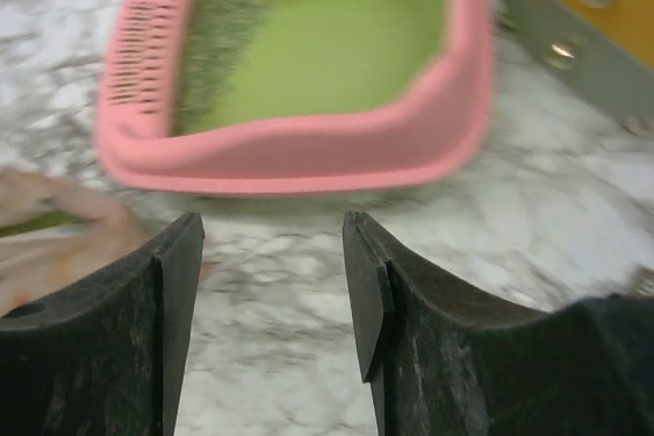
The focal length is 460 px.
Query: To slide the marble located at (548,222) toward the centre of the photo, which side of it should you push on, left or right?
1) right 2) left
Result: 1
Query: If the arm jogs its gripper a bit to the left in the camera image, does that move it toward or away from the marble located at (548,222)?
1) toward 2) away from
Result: 2
